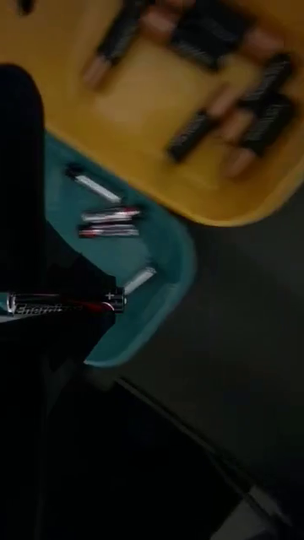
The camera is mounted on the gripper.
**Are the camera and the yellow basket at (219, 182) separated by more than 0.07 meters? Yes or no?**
yes

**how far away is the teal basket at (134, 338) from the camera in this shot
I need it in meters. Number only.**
0.172

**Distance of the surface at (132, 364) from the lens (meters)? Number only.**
0.256

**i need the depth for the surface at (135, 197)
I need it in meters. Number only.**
0.195

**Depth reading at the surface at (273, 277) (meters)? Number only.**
0.198

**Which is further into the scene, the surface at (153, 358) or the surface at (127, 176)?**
surface at (153, 358)

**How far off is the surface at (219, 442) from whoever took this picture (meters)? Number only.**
0.265

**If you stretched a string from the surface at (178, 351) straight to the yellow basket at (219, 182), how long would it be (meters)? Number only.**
0.144

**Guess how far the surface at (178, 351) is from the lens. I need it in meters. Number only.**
0.239

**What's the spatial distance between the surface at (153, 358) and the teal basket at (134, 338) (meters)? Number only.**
0.085

